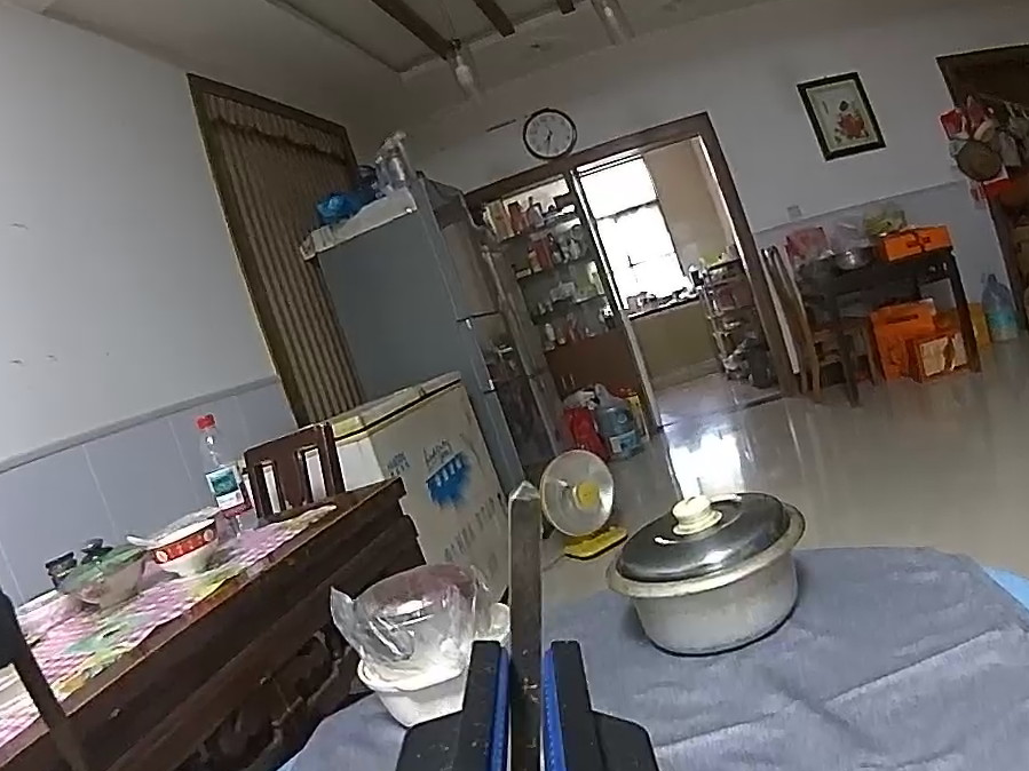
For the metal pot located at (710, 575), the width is 203 mm.
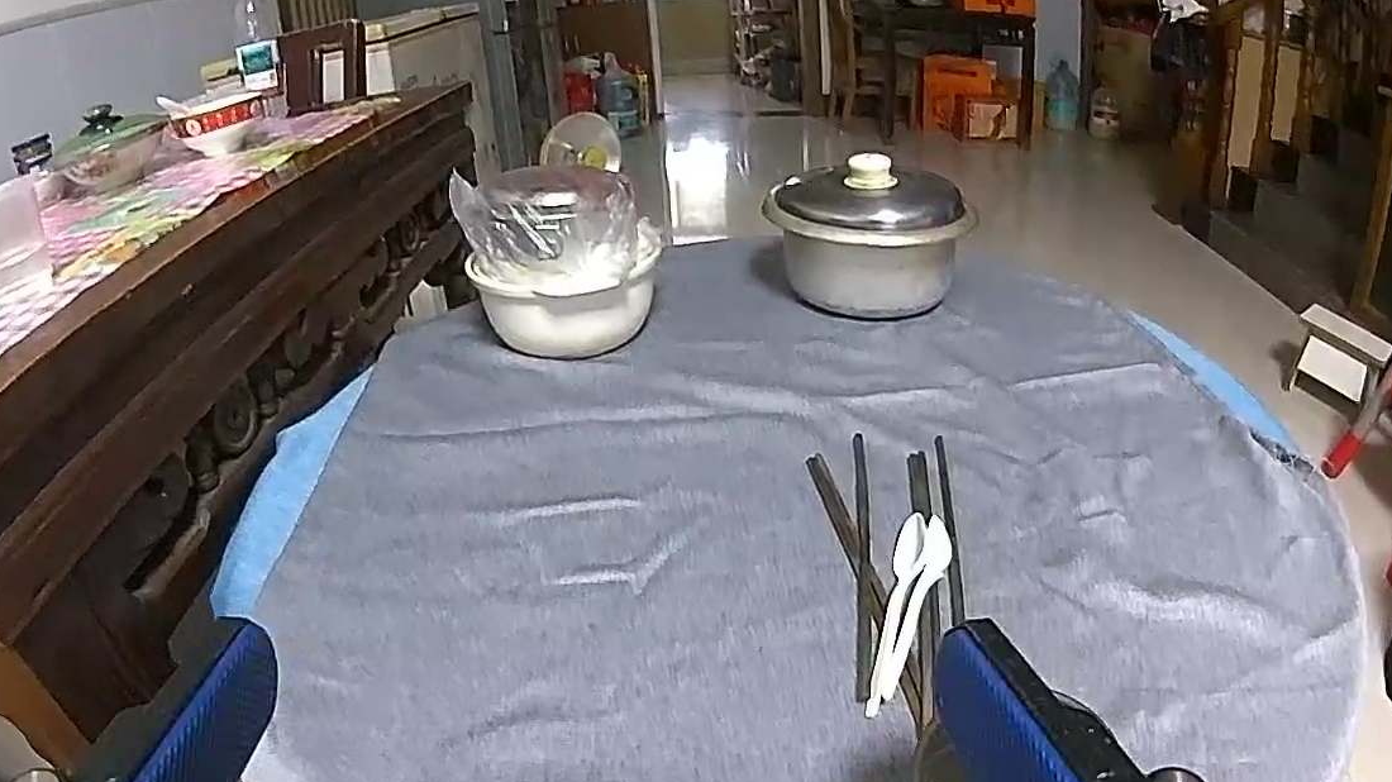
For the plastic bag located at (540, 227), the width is 155 mm.
